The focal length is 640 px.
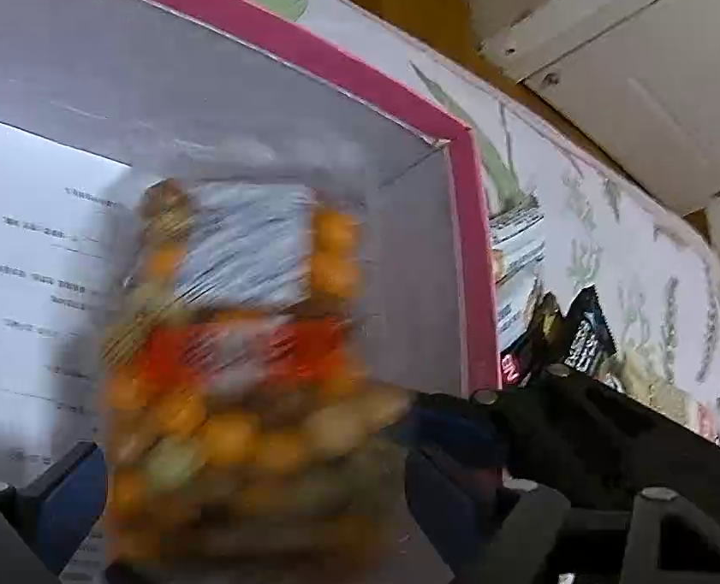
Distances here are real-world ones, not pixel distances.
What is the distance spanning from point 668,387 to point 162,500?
0.392 m

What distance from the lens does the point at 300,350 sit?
178 mm

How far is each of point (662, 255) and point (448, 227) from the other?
436mm

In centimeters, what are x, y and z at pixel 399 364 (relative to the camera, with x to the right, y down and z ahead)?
(1.5, 2.7, 24.2)

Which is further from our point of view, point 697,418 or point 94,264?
point 697,418

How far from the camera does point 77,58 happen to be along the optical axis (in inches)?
7.14

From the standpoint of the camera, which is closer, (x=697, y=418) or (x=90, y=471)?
(x=90, y=471)

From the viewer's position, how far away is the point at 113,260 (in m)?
0.232

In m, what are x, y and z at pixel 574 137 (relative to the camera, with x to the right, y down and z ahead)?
(0.565, -0.396, 1.565)

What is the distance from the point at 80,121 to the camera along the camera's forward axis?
21.3cm

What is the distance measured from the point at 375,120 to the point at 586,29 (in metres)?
1.283

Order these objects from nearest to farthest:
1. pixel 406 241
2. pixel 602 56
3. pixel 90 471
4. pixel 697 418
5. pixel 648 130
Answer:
pixel 90 471 < pixel 406 241 < pixel 697 418 < pixel 602 56 < pixel 648 130

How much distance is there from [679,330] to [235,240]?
20.05 inches

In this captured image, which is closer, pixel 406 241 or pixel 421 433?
pixel 421 433

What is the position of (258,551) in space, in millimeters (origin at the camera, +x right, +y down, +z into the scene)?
(-25, 68, 156)

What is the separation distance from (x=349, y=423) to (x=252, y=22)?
11.9cm

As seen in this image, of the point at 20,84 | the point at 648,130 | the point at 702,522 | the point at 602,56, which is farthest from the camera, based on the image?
the point at 648,130

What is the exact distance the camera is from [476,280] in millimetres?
225

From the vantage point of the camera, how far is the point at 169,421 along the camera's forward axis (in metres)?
0.160

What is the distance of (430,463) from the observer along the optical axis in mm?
129

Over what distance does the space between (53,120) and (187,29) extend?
74 millimetres

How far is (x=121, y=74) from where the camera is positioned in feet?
0.626

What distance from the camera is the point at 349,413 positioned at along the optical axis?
176 mm
